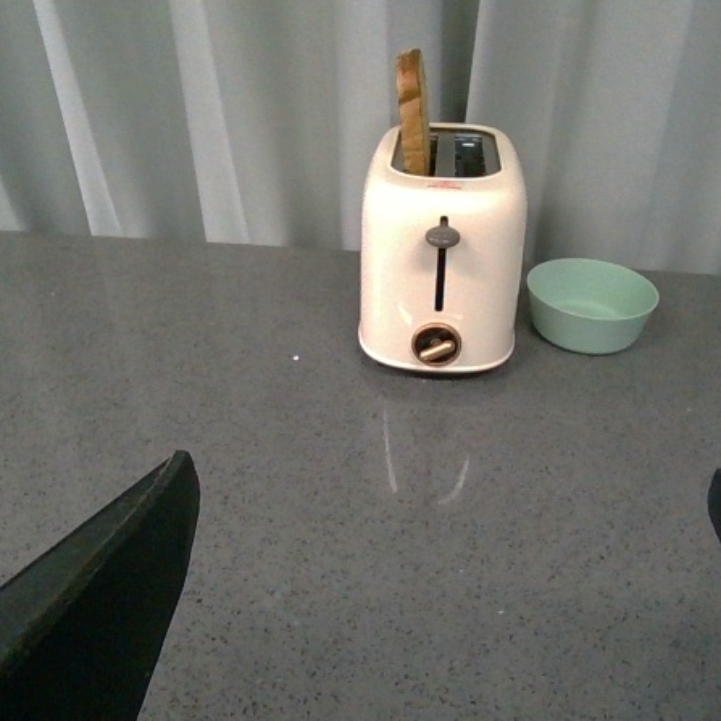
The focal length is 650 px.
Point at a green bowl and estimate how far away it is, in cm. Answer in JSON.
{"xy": [602, 325], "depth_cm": 55.3}
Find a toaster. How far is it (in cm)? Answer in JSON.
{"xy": [444, 233], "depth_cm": 45.0}
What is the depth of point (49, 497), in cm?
42.6
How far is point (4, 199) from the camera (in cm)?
78.3
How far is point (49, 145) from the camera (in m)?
0.760
